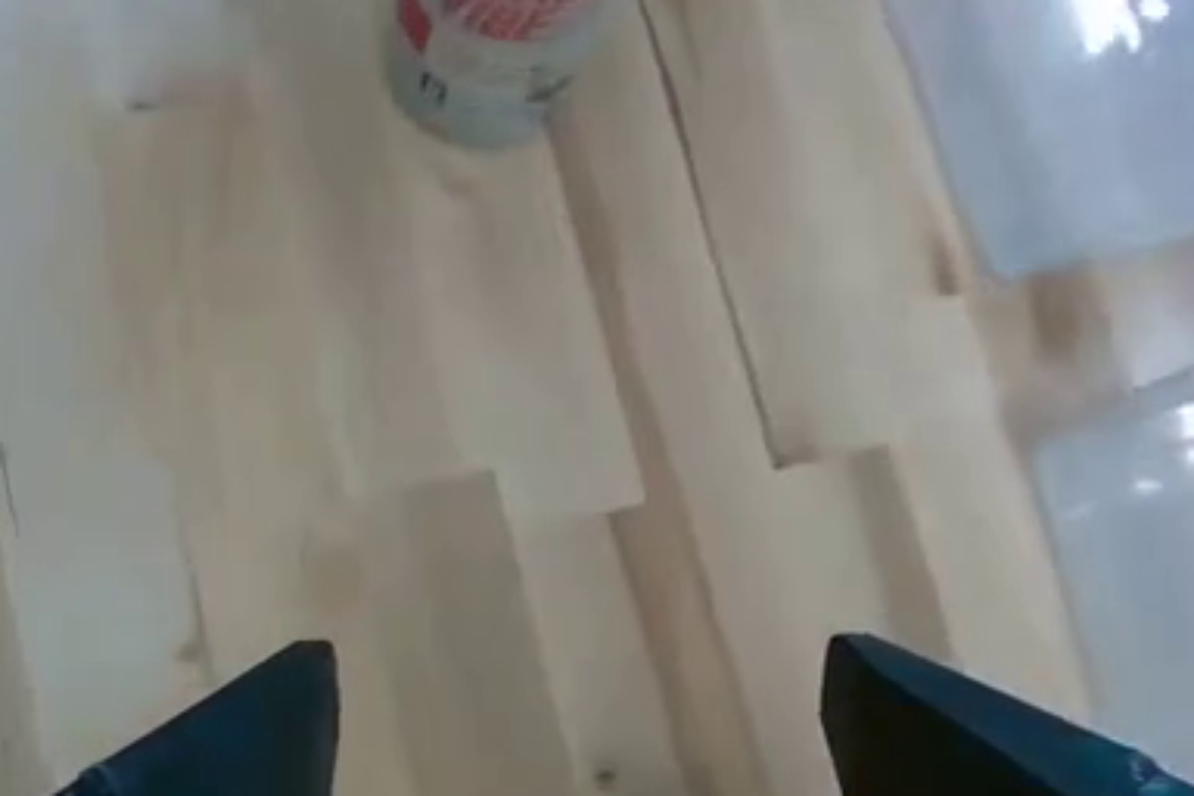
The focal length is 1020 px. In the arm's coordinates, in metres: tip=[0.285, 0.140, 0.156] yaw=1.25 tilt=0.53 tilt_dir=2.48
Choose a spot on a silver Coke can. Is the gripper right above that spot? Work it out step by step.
Silver Coke can: at (492, 38)
Going straight down, the gripper lands at: (427, 670)
Offset right in the image ≈ 0.011 m
Offset up in the image ≈ 0.169 m
Image right, in the arm's axes = (cos(yaw), sin(yaw)) = (cos(1.25), sin(1.25)) = (0.315, 0.949)
Image up, in the arm's axes = (-sin(yaw), cos(yaw)) = (-0.949, 0.315)
Move = offset right × image right + offset up × image up = 0.011 × (0.315, 0.949) + 0.169 × (-0.949, 0.315) = (-0.157, 0.064) m
Goal = tip + move = (0.285, 0.140) + (-0.157, 0.064) = (0.128, 0.204) m
Distance to move = √((-0.157)² + 0.064²) = 0.170 m
Lined up (within 0.02 m)? 0.170 ≥ 0.02, so no
